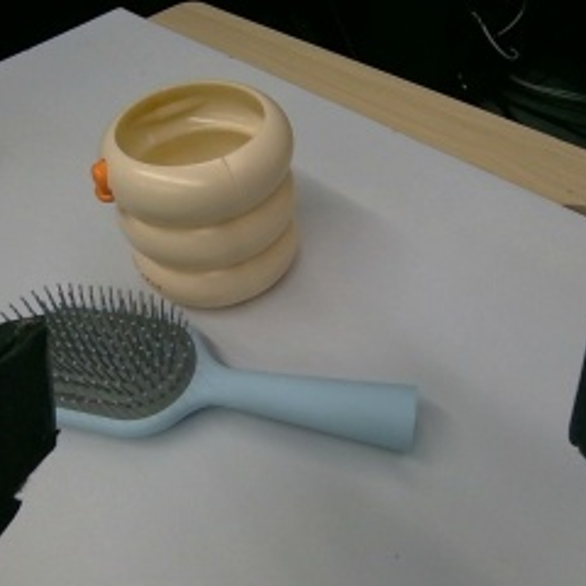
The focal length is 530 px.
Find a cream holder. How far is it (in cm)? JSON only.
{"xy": [191, 169], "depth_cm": 24.6}
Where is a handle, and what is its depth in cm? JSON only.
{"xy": [365, 411], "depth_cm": 24.0}
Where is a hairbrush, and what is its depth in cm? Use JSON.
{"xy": [137, 372], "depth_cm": 26.7}
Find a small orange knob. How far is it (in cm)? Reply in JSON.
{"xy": [98, 169], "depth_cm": 26.3}
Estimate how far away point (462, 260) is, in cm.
32.5
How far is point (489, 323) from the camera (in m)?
0.29
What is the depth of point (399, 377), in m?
0.28
